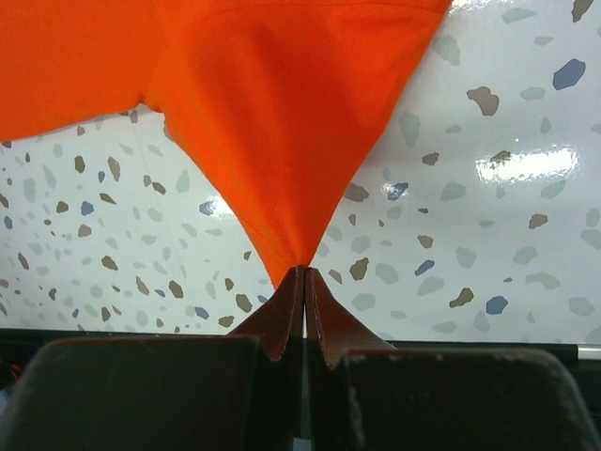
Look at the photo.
1. Measure the straight-line distance from pixel 24,420 to the orange cloth located at 283,94.
Around 0.210 metres.
2. please estimate depth for pixel 289,47
Around 0.217 metres.
3. How far into the scene is the orange cloth located at 283,94, counting from the camera?
Around 0.217 metres.
4. Distance from pixel 115,353 to pixel 292,233?
Around 0.122 metres.
5. Pixel 47,285 is how far from the camera?
Around 0.406 metres.
6. Compute the depth of pixel 68,39 in camera coordinates.
Around 0.279 metres.
7. What's the camera depth reading for pixel 521,141?
Around 0.210 metres.
